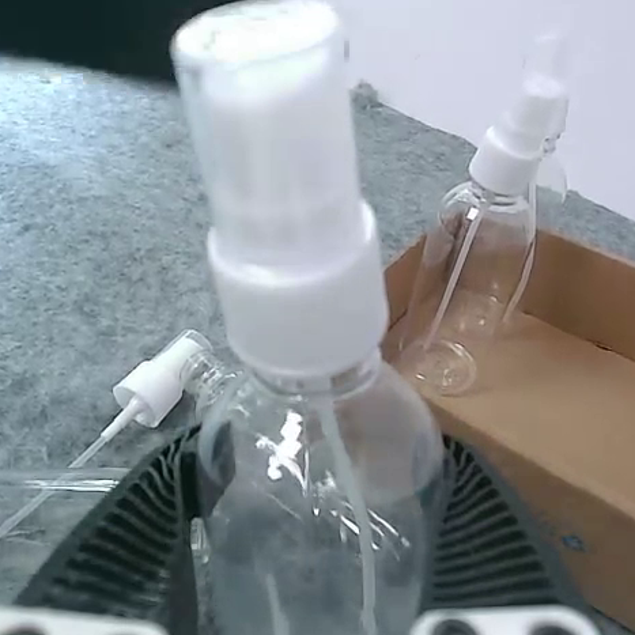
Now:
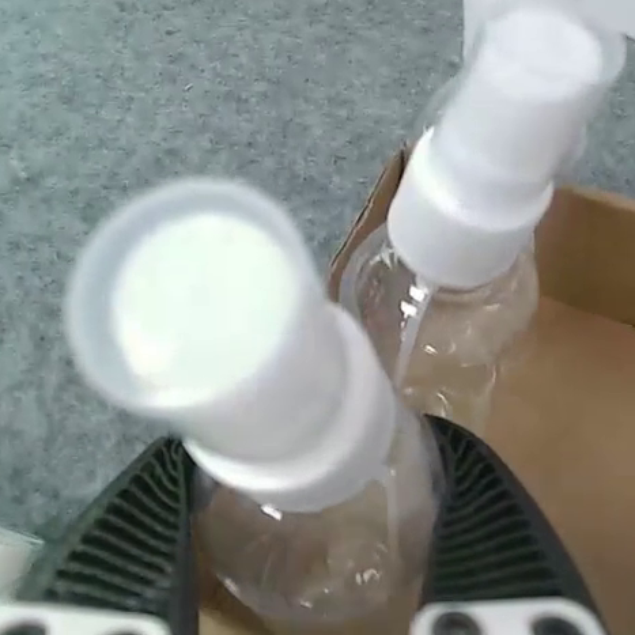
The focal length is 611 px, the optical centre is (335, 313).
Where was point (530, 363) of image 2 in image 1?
[524, 347]
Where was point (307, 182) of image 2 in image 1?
[388, 237]
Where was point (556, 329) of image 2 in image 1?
[542, 335]
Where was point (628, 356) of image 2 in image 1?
[587, 357]
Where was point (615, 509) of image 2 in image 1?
[569, 425]
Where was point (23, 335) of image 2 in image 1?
[201, 271]
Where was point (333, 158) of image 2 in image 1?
[406, 229]
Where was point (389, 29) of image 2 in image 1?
[450, 174]
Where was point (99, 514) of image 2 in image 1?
on the gripper
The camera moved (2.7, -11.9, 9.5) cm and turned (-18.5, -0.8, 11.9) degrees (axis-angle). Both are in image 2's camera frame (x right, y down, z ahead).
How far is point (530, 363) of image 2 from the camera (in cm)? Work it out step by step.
In image 1: (524, 347)
Lens distortion: small
With the camera's turn undone = (524, 347) rotated by (18.5, 0.8, -11.9) degrees = (524, 103)
Shift in y = 103 - 363 = -260 px
Pixels from centre = 103 - 313 = -210 px
Depth = (focal length * move down - pixels from centre * move ahead) / shift = (611 * (-11.9) - (-210) * 9.5) / (-260) = (-7270.9 - (-1995)) / (-260) = -5275.9 / (-260) = 20.3 cm
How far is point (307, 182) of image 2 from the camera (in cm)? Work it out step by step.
In image 1: (388, 237)
Lens distortion: small
With the camera's turn undone = (388, 237) rotated by (18.5, 0.8, -11.9) degrees = (362, 10)
Shift in y = 10 - 182 = -172 px
Pixels from centre = 10 - 313 = -303 px
Depth = (focal length * move down - pixels from centre * move ahead) / shift = (611 * (-11.9) - (-303) * 9.5) / (-172) = (-7270.9 - (-2878.5)) / (-172) = -4392.4 / (-172) = 25.5 cm
